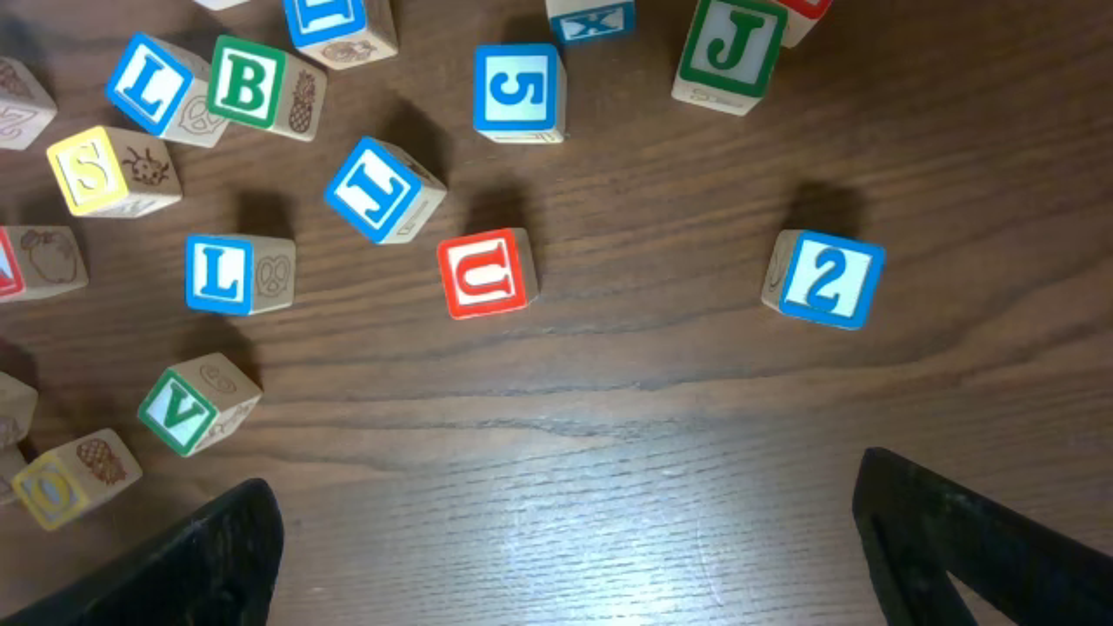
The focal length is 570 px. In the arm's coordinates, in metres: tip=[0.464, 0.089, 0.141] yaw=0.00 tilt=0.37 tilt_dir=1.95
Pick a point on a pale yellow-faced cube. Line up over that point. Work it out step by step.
Pale yellow-faced cube: at (110, 164)
Spot straight below the gripper: (602, 365)
Offset right in the picture ≈ -0.198 m
Offset up in the picture ≈ 0.083 m
Picture right, in the arm's axes = (cos(yaw), sin(yaw)) = (cos(0.00), sin(0.00)) = (1.000, 0.000)
Picture up, in the arm's axes = (-sin(yaw), cos(yaw)) = (0.000, 1.000)
Move = offset right * picture right + offset up * picture up = -0.198 * (1.000, 0.000) + 0.083 * (0.000, 1.000) = (-0.198, 0.083) m
Target = tip + move = (0.464, 0.089) + (-0.198, 0.083) = (0.266, 0.172) m
Length of the move = sqrt((-0.198)^2 + 0.083^2) = 0.215 m
Lined up already (within 0.02 m)? 0.215 >= 0.02, so no
